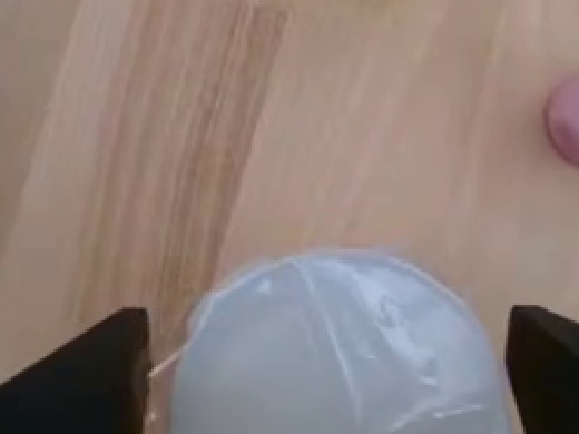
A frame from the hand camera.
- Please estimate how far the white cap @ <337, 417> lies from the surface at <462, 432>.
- Roughly 0.016 m in a straight line.
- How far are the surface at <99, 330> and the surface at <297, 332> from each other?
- They're about 0.028 m apart.
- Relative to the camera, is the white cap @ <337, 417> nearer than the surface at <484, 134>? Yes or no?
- Yes
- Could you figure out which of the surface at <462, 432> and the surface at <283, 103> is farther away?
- That's the surface at <283, 103>.
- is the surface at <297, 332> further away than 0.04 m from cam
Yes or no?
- Yes
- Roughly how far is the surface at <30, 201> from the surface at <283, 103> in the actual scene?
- 0.062 m
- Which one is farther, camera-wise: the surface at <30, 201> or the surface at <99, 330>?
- The surface at <30, 201>, it's more distant.
